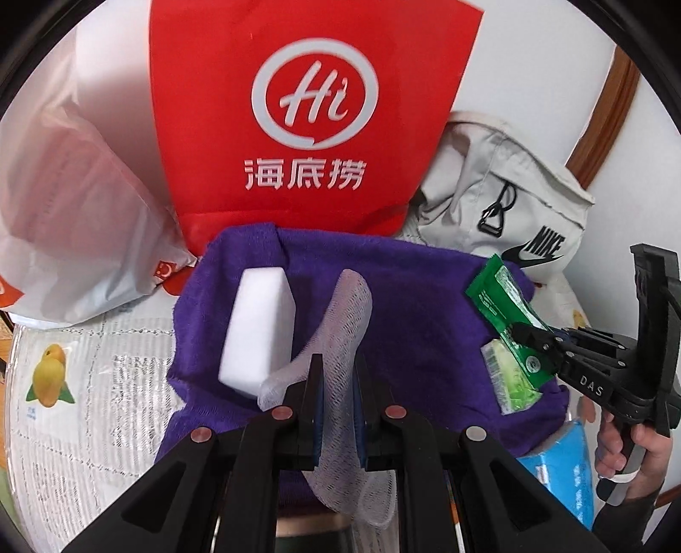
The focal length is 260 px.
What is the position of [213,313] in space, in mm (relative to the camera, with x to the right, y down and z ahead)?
(-88, 13, 174)

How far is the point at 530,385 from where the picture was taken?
0.191 meters

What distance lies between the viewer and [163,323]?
0.189 m

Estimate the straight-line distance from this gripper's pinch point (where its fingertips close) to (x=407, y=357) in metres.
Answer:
0.105

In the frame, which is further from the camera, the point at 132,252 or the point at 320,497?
the point at 132,252

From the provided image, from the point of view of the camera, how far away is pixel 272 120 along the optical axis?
0.144 metres

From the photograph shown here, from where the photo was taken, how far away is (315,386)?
9.2 cm

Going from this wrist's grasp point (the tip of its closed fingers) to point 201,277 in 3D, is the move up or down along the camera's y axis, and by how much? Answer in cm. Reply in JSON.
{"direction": "up", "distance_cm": 4.9}

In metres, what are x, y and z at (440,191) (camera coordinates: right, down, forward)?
(0.112, -0.112, 0.250)

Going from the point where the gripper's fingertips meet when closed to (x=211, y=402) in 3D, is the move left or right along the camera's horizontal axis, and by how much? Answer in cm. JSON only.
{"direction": "left", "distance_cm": 6.8}

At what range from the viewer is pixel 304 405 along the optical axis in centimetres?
8.0

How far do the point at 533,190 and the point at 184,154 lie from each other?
342mm

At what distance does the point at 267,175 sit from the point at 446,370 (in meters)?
0.223

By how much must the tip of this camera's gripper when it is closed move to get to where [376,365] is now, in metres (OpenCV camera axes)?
(0.033, 0.022, 0.074)

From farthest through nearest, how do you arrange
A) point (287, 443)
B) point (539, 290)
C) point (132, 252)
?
point (539, 290) > point (132, 252) > point (287, 443)

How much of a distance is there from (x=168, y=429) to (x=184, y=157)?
183 millimetres

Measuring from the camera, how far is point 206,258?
0.626 feet

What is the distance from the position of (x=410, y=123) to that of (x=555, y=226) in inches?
9.87

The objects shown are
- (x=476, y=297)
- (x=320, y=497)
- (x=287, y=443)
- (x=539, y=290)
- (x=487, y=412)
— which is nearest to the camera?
(x=287, y=443)

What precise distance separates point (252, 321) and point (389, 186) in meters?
0.163

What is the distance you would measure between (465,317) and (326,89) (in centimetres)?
24.4

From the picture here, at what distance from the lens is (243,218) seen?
0.212 m

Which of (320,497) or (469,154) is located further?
(469,154)

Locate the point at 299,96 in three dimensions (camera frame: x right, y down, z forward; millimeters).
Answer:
(-24, -130, 133)

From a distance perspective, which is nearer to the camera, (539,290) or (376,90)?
(376,90)

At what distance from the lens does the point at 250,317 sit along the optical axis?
0.515 ft

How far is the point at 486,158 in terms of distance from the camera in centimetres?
20.8
